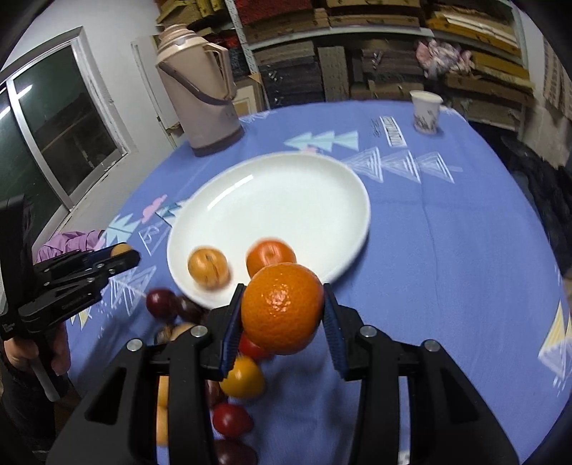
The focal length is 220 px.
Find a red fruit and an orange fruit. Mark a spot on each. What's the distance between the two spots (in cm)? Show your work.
Red fruit: pixel (233, 422), depth ≈ 12.0 cm
Orange fruit: pixel (282, 299), depth ≈ 9.2 cm
Difference in the image plane ≈ 12.1 cm
Depth difference = 12.0 − 9.2 = 2.8 cm
Straight-line distance = √(difference in the image plane² + depth difference²) = √(12.1² + 2.8²) = 12.4 cm
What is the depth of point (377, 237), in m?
0.232
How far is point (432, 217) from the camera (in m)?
0.226
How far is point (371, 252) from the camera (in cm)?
22.1
